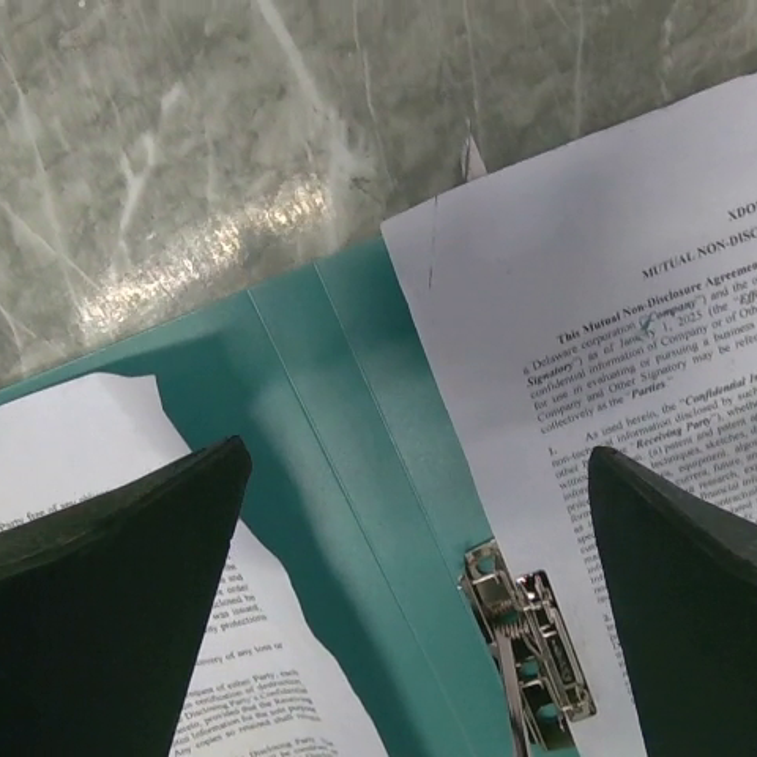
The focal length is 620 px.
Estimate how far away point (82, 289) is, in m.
0.172
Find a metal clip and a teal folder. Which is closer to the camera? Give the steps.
Metal clip: pixel (514, 611), depth ~ 21.4 cm
Teal folder: pixel (308, 366), depth ~ 18.3 cm
Comparison: 18.3 < 21.4
Answer: teal folder
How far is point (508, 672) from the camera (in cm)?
22.2
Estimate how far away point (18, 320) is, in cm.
17.3
